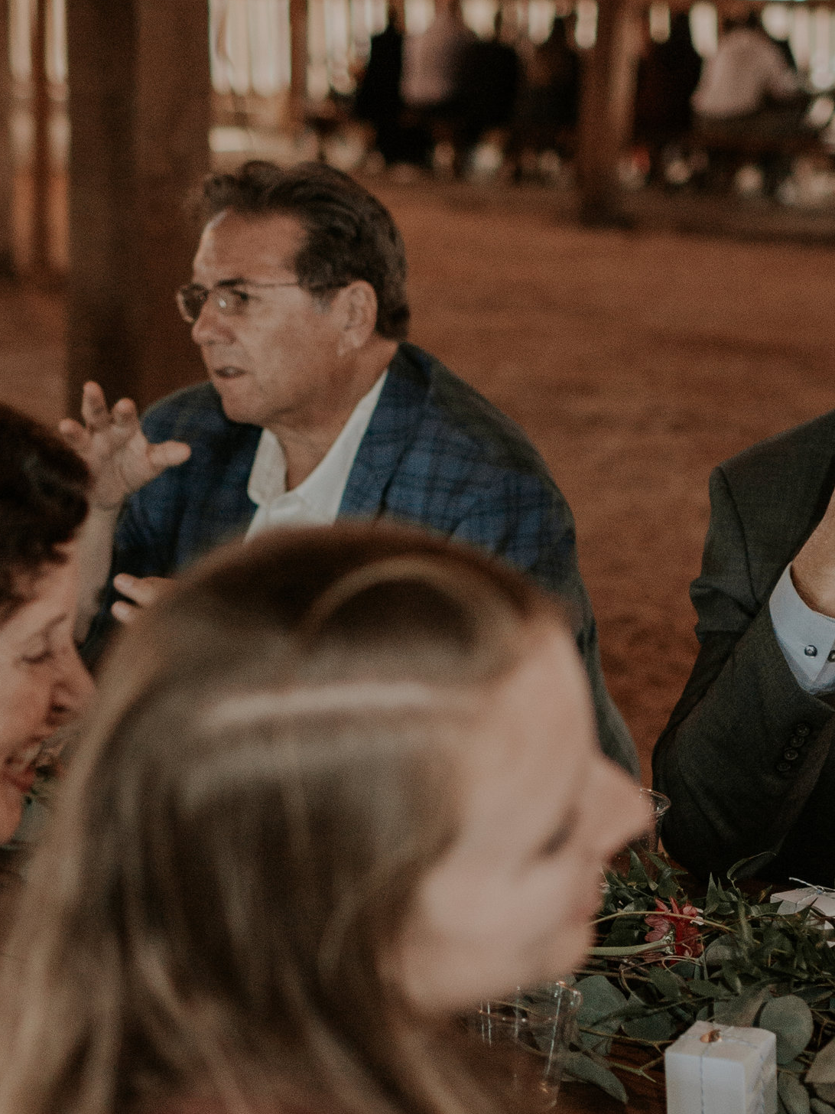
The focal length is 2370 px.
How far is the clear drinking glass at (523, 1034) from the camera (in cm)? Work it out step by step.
Edge pixels: (550, 985), (549, 1106)
Real span ≈ 9.7 cm
Span in pixels = √((550 − 549)² + (1106 − 985)²) = 121 px
Distance = focal length × real span ÷ span in pixels = 2370 × 9.7 ÷ 121 = 190.0 cm
